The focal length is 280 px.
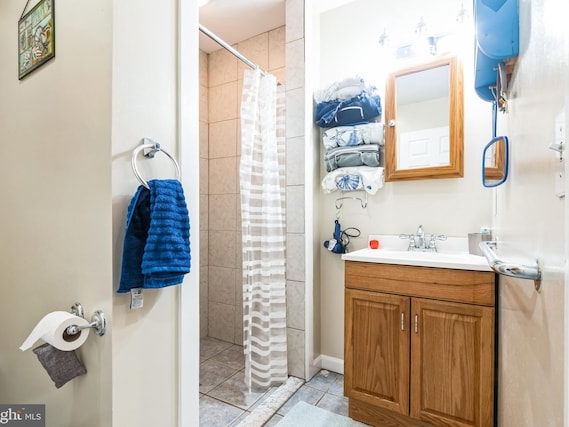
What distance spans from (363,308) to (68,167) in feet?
4.64

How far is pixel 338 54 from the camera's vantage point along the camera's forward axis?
6.66 feet

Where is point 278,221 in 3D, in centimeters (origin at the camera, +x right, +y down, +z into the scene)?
(-4, 5, 190)

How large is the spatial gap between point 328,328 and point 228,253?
3.53 feet

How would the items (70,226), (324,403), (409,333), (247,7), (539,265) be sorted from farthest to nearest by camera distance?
(247,7)
(324,403)
(409,333)
(70,226)
(539,265)

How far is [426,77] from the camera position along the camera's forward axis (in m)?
1.71

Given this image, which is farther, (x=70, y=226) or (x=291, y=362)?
(x=291, y=362)

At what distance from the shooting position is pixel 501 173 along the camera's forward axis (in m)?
1.06

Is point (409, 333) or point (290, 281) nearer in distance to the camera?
point (409, 333)

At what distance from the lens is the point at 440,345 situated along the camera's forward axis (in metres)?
1.29

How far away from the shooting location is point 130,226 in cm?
80

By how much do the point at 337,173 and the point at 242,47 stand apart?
4.83 ft

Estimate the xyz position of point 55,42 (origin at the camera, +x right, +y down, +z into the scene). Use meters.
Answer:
(-0.79, -0.59, 1.01)

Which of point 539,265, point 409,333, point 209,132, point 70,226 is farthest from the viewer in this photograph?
point 209,132

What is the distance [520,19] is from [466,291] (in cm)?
103

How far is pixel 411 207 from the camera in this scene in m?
1.77

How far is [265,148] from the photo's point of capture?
1863mm

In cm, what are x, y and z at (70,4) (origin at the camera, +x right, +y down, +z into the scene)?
(-68, -67, 94)

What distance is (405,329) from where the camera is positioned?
1375 mm

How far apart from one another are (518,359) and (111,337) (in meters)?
1.20

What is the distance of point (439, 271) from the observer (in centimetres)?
130

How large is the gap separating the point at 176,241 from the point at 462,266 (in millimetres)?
1205

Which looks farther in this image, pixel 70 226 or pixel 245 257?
pixel 245 257
